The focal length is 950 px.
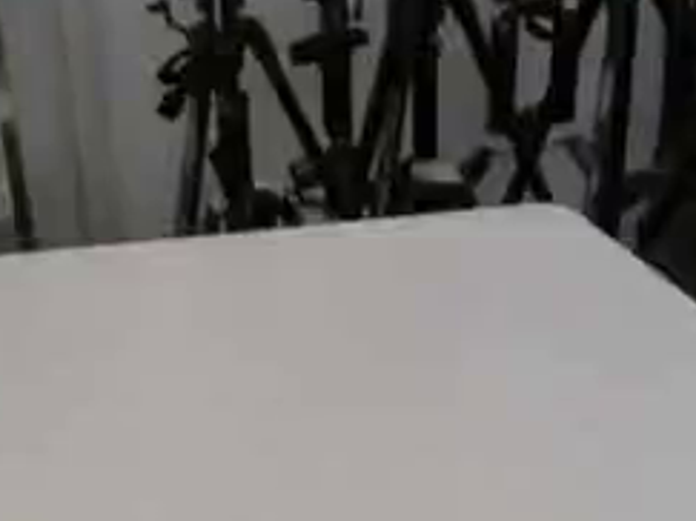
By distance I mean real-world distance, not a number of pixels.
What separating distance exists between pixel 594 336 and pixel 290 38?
3.991ft

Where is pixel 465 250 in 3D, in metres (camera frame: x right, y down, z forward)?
(0.074, -0.005, 0.646)

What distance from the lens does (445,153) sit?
1.440m

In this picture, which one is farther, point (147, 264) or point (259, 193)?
point (259, 193)

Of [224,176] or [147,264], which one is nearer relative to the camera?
[147,264]

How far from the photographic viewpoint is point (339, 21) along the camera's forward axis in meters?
1.236

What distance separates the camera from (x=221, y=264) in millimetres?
642

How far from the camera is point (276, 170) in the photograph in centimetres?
156.6

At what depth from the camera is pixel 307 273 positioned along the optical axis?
617 mm

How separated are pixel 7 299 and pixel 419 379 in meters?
0.287

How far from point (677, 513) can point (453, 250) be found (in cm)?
30.7

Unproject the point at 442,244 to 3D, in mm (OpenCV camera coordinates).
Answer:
(60, -9, 661)

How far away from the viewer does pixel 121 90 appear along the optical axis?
1.607 metres

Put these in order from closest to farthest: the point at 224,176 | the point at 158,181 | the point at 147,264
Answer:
the point at 147,264 → the point at 224,176 → the point at 158,181

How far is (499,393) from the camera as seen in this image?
0.459 meters

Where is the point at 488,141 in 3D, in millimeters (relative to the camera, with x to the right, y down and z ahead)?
(197, -170, 1470)

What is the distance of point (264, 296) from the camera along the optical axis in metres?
0.588

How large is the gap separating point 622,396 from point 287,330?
17.9cm

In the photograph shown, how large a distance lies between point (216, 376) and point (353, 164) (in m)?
0.843

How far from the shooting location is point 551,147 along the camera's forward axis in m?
1.565

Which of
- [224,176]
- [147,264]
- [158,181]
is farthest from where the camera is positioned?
[158,181]

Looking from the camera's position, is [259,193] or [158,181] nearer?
[259,193]

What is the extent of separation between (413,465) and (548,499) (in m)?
0.056
